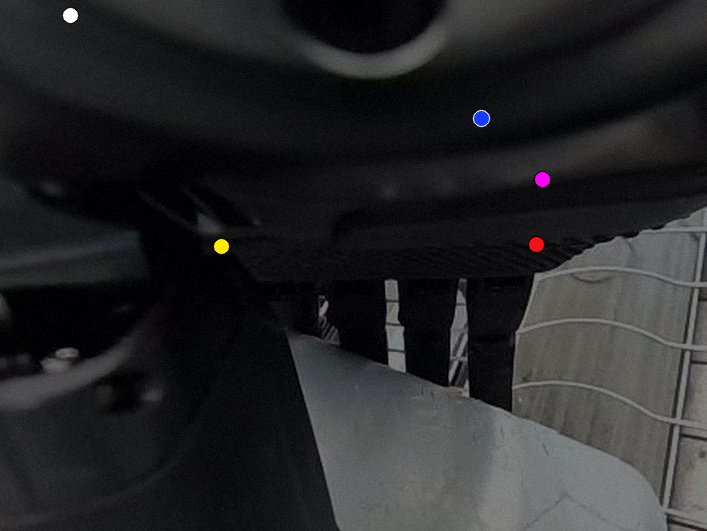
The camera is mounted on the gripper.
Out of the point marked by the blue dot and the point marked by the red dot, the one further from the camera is the point marked by the red dot.
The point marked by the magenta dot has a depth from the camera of 62 millimetres.
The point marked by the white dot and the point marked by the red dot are 70 millimetres apart.
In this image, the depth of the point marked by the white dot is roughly 52 millimetres.
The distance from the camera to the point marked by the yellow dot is 69 millimetres.
